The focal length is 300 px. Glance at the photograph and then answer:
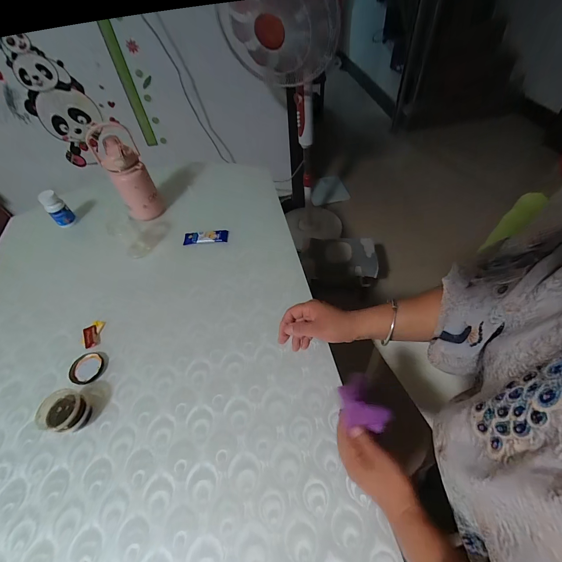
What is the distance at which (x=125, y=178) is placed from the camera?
0.799 metres

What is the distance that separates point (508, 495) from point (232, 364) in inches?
18.55

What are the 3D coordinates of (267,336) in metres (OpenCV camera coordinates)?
(-0.028, 0.116, 0.637)

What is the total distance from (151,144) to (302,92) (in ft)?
2.761

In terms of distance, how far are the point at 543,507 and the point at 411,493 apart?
198 millimetres

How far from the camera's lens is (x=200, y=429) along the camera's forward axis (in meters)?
0.532

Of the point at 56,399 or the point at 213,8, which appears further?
the point at 213,8

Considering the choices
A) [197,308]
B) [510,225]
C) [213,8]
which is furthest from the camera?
[213,8]

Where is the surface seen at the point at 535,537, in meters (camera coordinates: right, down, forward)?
(0.165, 0.166, 0.197)

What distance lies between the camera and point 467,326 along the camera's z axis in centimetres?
33.8

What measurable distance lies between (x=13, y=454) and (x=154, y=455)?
0.253 m

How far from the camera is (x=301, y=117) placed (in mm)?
1478

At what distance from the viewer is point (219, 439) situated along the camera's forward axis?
20.49 inches

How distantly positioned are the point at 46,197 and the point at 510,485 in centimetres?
112.8

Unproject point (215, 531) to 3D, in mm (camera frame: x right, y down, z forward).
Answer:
(-96, 368, 446)

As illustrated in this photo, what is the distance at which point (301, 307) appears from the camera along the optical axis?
0.479 m

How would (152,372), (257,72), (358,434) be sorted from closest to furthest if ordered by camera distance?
(358,434) < (152,372) < (257,72)

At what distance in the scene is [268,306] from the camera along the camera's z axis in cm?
69.1

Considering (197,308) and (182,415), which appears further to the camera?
(197,308)

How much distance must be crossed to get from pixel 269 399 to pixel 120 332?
1.219 feet

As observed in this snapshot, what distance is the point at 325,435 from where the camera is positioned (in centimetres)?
51.1

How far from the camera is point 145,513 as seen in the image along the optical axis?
465 millimetres

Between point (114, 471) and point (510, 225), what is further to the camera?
point (510, 225)
